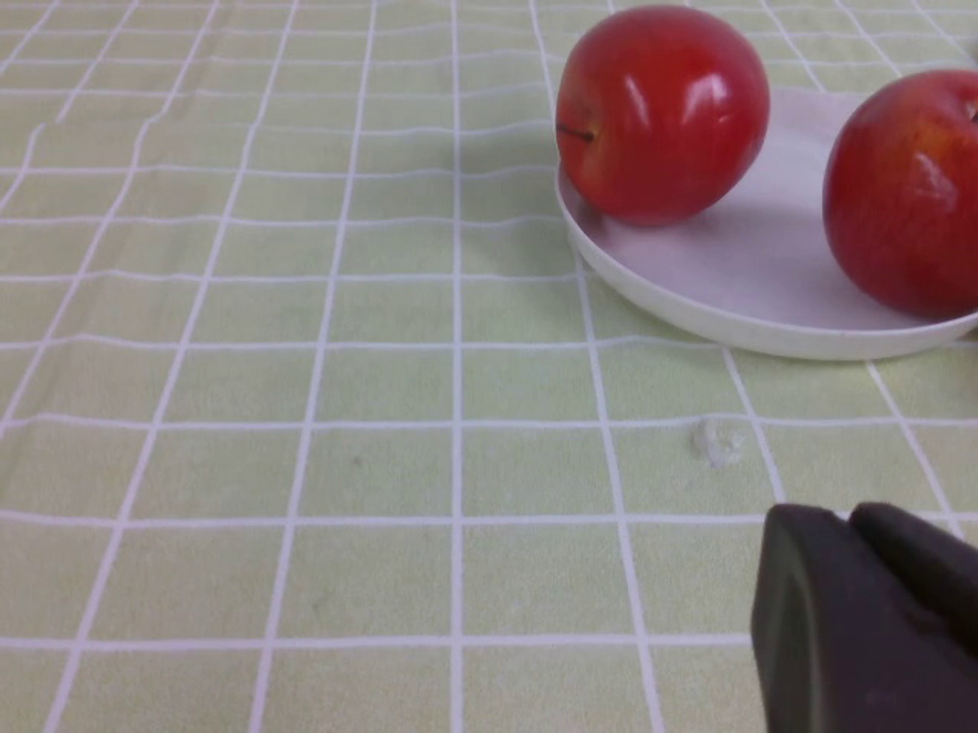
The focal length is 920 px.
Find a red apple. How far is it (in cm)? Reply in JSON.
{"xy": [663, 98], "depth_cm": 32.7}
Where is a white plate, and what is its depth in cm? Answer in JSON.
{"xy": [744, 275], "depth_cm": 35.6}
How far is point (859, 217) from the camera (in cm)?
31.5
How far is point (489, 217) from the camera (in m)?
0.39
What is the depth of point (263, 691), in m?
0.23
